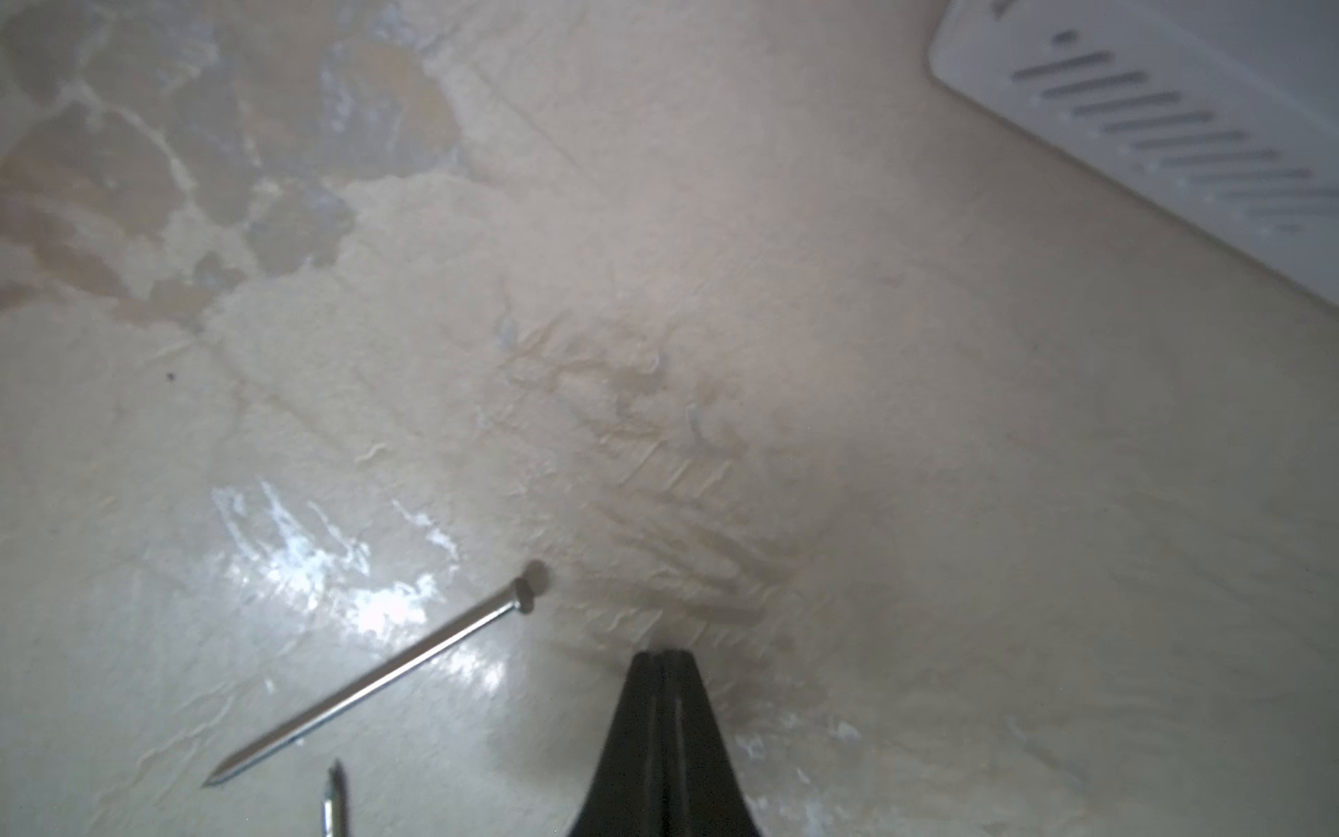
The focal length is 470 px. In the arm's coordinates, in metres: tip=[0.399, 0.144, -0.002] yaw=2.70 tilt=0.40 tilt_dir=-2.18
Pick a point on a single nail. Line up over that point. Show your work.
Single nail: at (378, 678)
Spot straight below the gripper: (662, 669)
Error right in the picture ≈ -0.059 m
Error up in the picture ≈ -0.001 m
Picture right, in the arm's axes = (cos(yaw), sin(yaw)) = (cos(2.70), sin(2.70)) = (-0.904, 0.427)
Picture up, in the arm's axes = (-sin(yaw), cos(yaw)) = (-0.427, -0.904)
Move = error right · picture right + error up · picture up = -0.059 · (-0.904, 0.427) + (-0.001) · (-0.427, -0.904) = (0.054, -0.024) m
Target = tip + move = (0.399, 0.144) + (0.054, -0.024) = (0.453, 0.120) m
Distance to move = √(0.054² + (-0.024)²) = 0.059 m
Lined up before moving (within 0.02 m)? 0.059 ≥ 0.02, so no
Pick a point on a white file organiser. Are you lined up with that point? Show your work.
White file organiser: at (1158, 109)
Spot straight below the gripper: (662, 669)
Error right in the picture ≈ 0.081 m
Error up in the picture ≈ 0.099 m
Picture right, in the arm's axes = (cos(yaw), sin(yaw)) = (cos(2.70), sin(2.70)) = (-0.904, 0.427)
Picture up, in the arm's axes = (-sin(yaw), cos(yaw)) = (-0.427, -0.904)
Move = error right · picture right + error up · picture up = 0.081 · (-0.904, 0.427) + 0.099 · (-0.427, -0.904) = (-0.115, -0.055) m
Target = tip + move = (0.399, 0.144) + (-0.115, -0.055) = (0.284, 0.089) m
Distance to move = √((-0.115)² + (-0.055)²) = 0.127 m
Lined up (within 0.02 m)? 0.127 ≥ 0.02, so no
